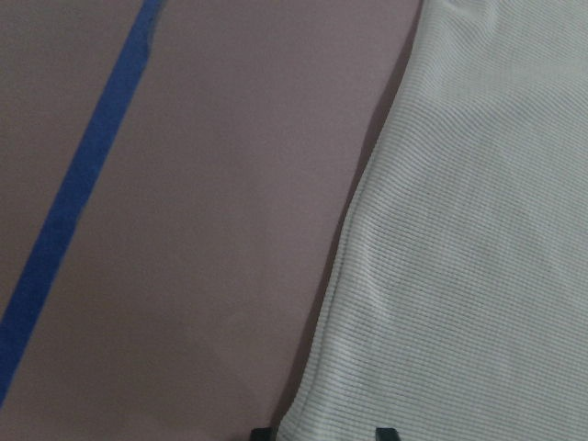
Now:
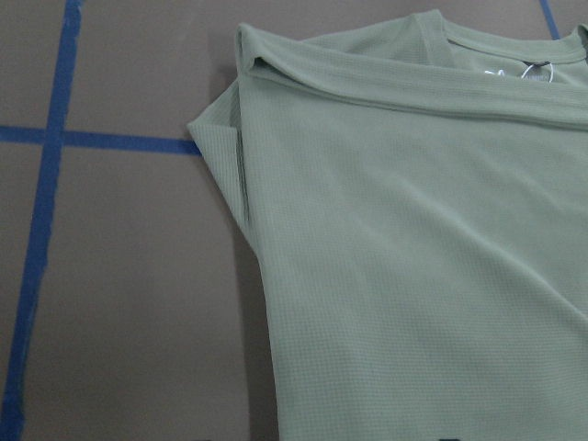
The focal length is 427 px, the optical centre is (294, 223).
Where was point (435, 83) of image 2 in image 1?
out of view
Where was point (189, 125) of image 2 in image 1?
out of view
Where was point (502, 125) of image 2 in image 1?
out of view
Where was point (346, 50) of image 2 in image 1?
out of view
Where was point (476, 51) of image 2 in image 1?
out of view
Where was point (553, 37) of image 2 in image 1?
out of view
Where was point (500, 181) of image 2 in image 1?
out of view
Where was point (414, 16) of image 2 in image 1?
out of view
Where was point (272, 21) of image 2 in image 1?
out of view
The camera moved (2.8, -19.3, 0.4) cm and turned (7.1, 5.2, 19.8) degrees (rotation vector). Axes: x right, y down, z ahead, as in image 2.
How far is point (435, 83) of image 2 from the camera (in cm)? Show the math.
Same point in image 1: out of view, so can't triangulate
Estimated depth ≈ 31.2 cm
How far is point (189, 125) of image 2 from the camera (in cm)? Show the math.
Same point in image 1: out of view, so can't triangulate
Estimated depth ≈ 25.3 cm
